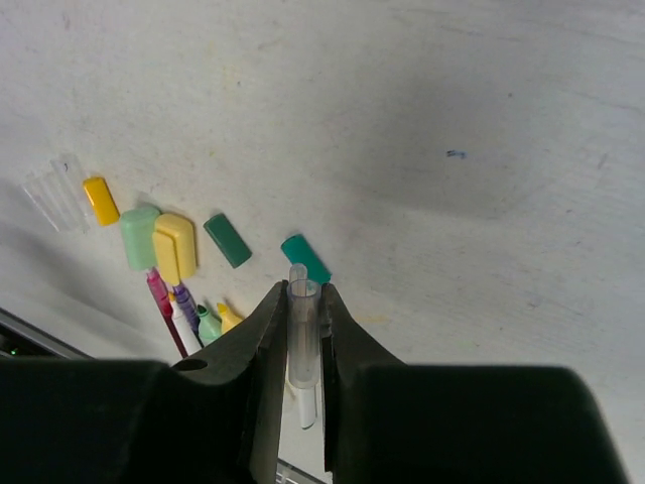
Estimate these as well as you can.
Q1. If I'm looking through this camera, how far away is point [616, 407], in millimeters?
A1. 188 millimeters.

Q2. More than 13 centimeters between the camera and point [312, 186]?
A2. Yep.

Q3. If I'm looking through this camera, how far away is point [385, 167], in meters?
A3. 0.167 meters.

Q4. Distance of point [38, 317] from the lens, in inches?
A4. 17.1 inches.

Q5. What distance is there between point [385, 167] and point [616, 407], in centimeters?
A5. 16.1 centimeters.

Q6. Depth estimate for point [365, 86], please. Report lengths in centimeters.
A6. 15.1 centimeters.

